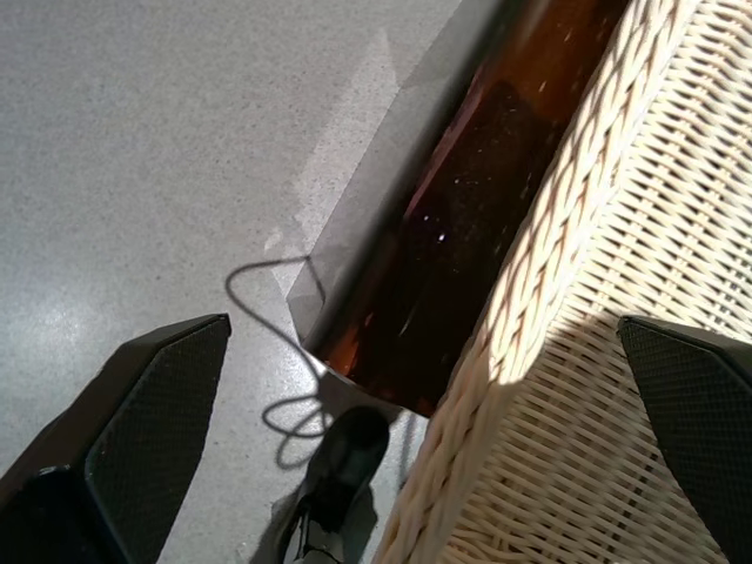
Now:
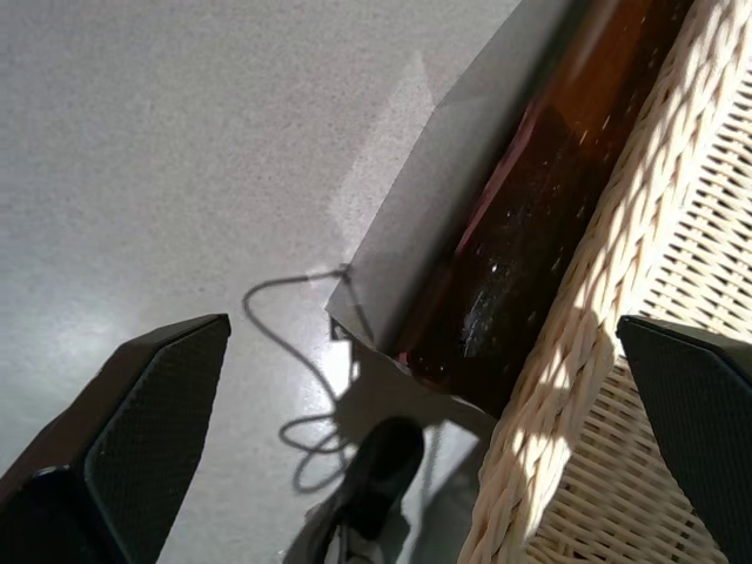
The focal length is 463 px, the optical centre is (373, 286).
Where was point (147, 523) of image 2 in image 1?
on the gripper
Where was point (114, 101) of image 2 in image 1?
[61, 79]
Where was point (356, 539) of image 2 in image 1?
[316, 532]
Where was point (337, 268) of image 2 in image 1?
[299, 256]
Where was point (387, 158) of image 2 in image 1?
[350, 140]
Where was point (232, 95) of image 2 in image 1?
[187, 74]
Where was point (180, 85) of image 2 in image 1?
[132, 62]
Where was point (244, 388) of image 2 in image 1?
hidden
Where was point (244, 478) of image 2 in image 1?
[206, 470]
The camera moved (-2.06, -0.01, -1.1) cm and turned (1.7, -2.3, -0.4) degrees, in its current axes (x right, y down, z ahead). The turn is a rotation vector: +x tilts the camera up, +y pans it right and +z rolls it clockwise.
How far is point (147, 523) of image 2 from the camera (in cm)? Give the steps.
Match in image 1: it moves with the camera, so can't triangulate
Estimated depth ≈ 7.5 cm
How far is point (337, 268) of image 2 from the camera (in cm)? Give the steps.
Match in image 1: (299, 256)
Lens distortion: small
With the camera's turn undone = (299, 256) rotated by (-1.7, 2.3, 0.4) degrees = (318, 269)
Disparity in x = 318 - 337 = -19 px
Pixels from centre = 318 - 373 = -55 px
Depth = (focal length · move right - pixels from centre · move ahead) / disparity = (463 · (-2.06) - (-55) · (-1.1)) / (-19) = (-953.78 - 60.5) / (-19) = -1014.28 / (-19) = 53.4 cm
